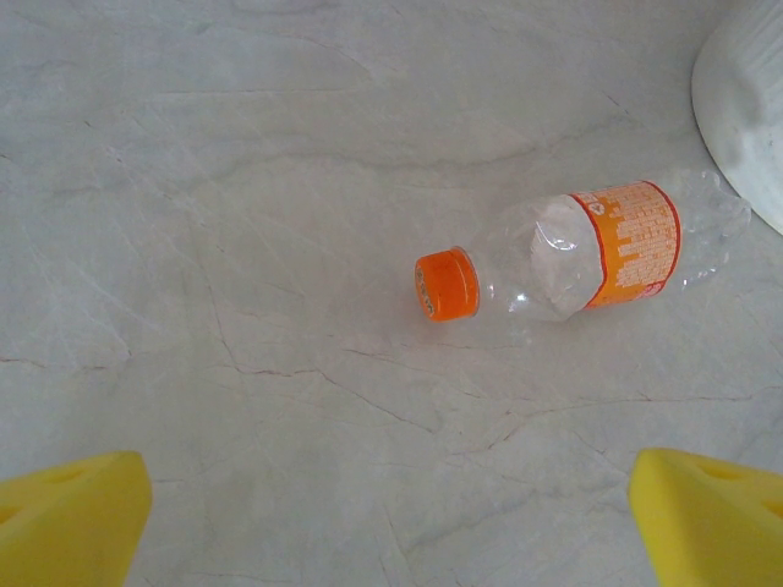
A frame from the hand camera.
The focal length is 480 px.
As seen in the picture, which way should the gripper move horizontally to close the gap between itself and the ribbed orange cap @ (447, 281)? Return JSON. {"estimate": "right"}
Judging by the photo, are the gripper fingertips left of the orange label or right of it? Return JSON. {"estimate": "left"}
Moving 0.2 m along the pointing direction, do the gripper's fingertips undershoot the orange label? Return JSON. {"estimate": false}
